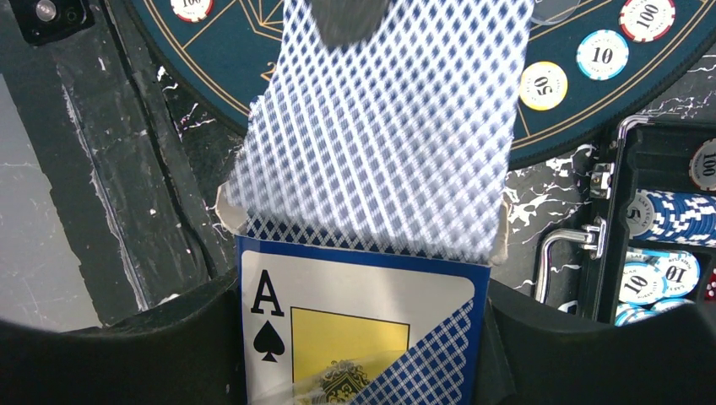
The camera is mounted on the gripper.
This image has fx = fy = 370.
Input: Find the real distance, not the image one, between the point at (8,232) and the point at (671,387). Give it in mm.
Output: 516
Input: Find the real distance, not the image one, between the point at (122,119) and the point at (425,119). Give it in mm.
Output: 372
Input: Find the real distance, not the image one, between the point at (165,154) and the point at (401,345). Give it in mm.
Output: 342
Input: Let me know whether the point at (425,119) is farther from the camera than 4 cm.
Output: yes
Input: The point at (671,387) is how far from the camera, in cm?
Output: 4
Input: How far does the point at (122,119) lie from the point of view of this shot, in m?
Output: 0.36
